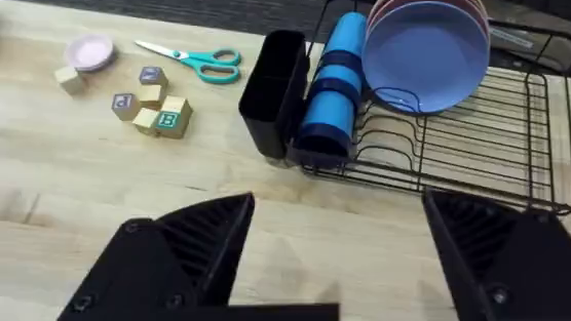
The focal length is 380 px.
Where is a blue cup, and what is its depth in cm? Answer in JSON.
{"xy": [334, 82], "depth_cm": 52.6}
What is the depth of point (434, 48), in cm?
53.4
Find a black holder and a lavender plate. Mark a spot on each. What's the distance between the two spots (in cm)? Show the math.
Black holder: pixel (269, 92), depth ≈ 51.9 cm
Lavender plate: pixel (426, 51), depth ≈ 53.9 cm
Difference across the image ≈ 23.0 cm
Depth difference = 53.9 - 51.9 = 2.0 cm
Distance = √(difference across the image² + depth difference²) = √(23.0² + 2.0²) = 23.1 cm
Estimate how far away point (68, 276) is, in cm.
48.5
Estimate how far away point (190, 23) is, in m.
1.95
